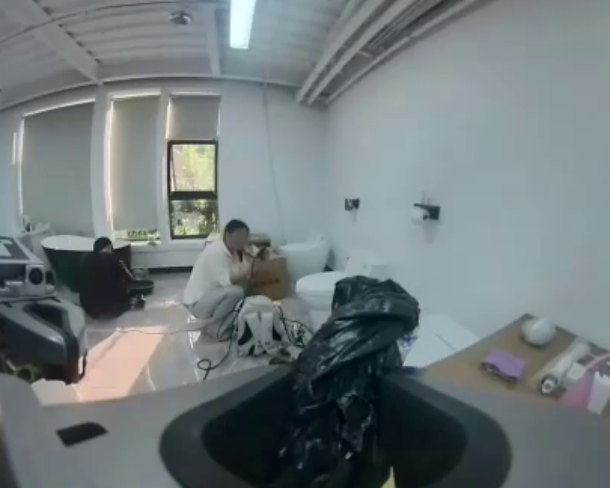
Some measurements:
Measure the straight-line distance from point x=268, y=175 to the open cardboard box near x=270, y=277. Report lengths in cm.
About 156 centimeters.

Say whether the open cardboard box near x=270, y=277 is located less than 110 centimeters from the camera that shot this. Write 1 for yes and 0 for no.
0

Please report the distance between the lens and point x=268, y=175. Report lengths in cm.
About 315 centimeters.

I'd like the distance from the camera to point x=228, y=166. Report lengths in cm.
About 301 centimeters.

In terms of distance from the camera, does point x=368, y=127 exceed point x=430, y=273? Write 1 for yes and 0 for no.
1

